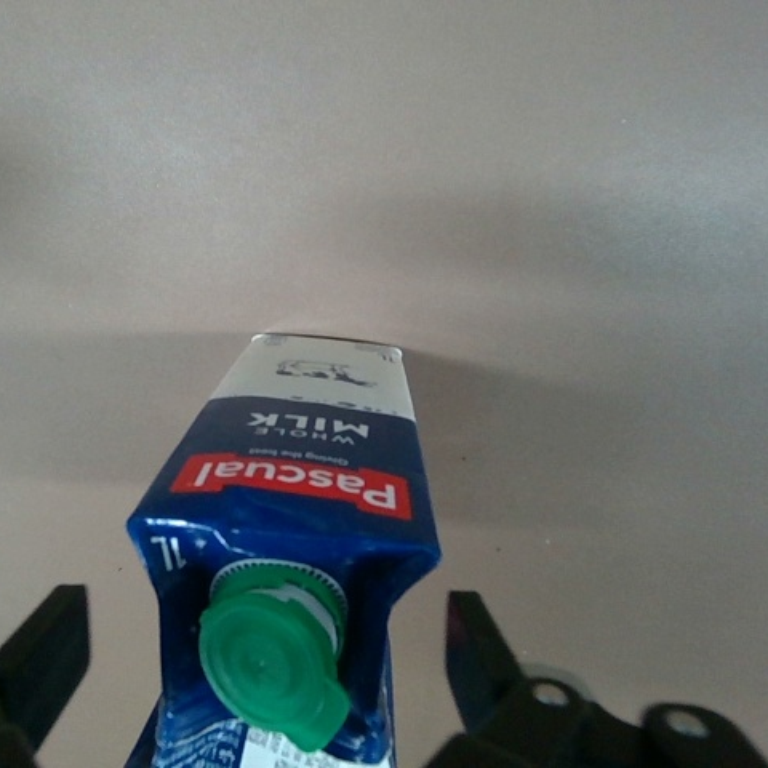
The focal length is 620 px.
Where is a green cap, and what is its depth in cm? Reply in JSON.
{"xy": [272, 624], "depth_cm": 11.7}
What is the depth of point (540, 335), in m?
0.300
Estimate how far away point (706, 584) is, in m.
0.334
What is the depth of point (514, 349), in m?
0.303
